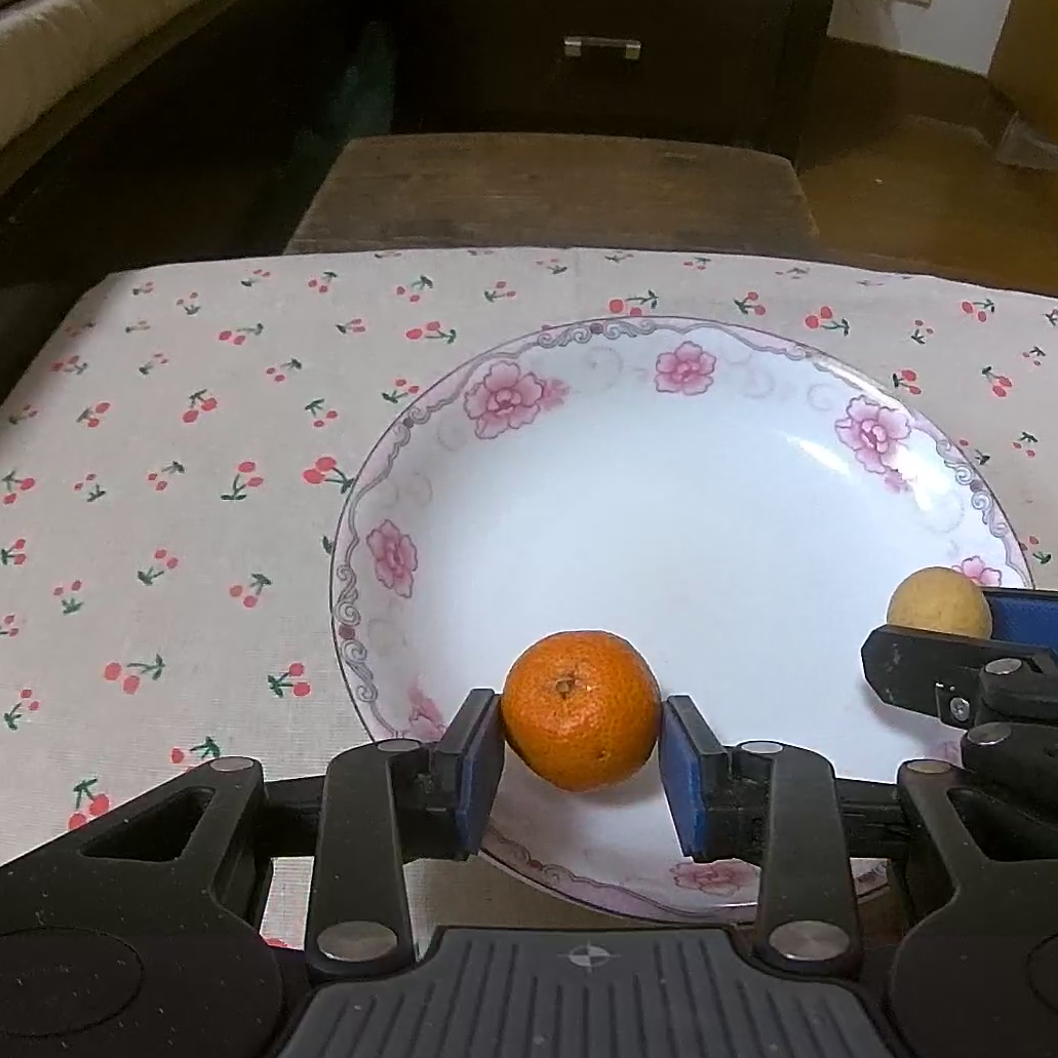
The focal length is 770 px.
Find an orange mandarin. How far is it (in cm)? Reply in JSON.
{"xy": [581, 709], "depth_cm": 14.2}
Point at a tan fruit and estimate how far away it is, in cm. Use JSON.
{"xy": [937, 601], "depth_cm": 16.6}
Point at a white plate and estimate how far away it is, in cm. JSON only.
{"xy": [694, 553], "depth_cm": 22.4}
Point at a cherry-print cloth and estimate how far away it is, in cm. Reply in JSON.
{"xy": [160, 502], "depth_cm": 22.8}
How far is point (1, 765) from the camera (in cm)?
16.4
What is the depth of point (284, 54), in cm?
54.0
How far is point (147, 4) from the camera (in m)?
0.309
